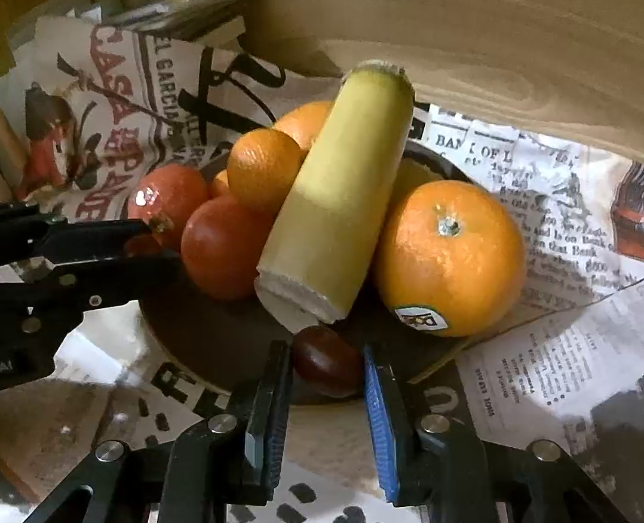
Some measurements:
* **distance from camera to the point at <217, 120>:** 10.7 in.
* **the point at <562, 288> camera depth:** 7.0 in.
* **the point at <563, 377> range from camera:** 5.6 in.
* **further back: the point at <415, 48> or the point at <158, 411>:** The point at <415, 48>.
* **depth reading for the point at <442, 354>:** 5.5 in.
